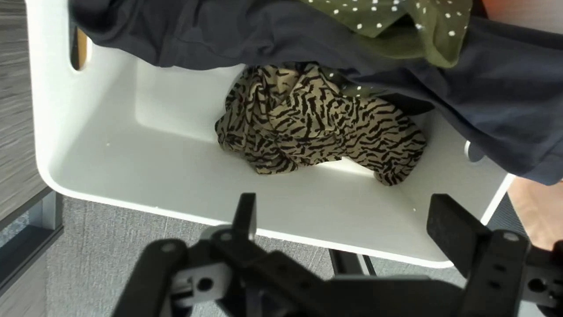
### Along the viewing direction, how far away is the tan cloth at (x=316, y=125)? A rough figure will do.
Around 339 millimeters.

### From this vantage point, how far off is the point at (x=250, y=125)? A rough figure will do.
Around 357 millimeters.

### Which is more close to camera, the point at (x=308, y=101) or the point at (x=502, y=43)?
The point at (x=502, y=43).

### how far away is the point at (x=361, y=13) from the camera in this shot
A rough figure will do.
Around 224 millimeters.

